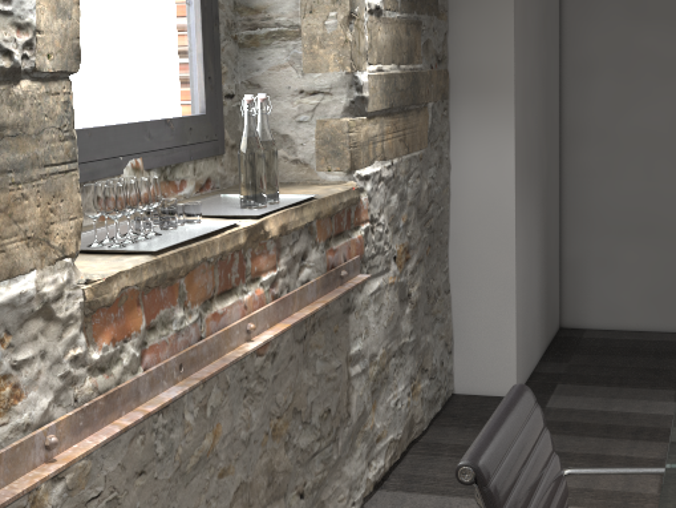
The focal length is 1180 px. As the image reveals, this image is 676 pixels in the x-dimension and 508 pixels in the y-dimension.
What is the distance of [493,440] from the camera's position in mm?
1938

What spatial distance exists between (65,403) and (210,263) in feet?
2.07

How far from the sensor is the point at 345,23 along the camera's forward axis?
369cm

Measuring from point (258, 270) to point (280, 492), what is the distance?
650 millimetres

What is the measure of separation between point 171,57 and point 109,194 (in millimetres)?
1018

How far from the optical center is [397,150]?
4240 mm

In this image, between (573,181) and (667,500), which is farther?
(573,181)

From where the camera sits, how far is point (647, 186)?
6106 millimetres

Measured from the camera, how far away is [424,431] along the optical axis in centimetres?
466

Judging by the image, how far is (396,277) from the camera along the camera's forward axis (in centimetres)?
419

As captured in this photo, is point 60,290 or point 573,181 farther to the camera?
point 573,181

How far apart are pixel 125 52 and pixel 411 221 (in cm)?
158

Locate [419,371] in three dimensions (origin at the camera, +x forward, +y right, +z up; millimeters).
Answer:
(4579, 316, -458)

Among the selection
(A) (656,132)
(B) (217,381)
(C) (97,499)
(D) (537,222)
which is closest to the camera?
(C) (97,499)

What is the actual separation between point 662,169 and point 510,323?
5.13ft

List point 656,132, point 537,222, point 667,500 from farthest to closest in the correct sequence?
point 656,132 > point 537,222 > point 667,500

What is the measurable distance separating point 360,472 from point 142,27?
5.16 feet

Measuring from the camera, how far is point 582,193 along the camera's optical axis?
622 cm

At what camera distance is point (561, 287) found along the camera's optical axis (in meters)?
6.33

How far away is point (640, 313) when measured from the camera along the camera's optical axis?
622 cm

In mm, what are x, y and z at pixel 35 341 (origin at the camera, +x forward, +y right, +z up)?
(2040, -523, -150)

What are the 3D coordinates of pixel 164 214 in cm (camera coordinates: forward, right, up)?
(273, -40, 9)

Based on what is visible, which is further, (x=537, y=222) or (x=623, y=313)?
(x=623, y=313)
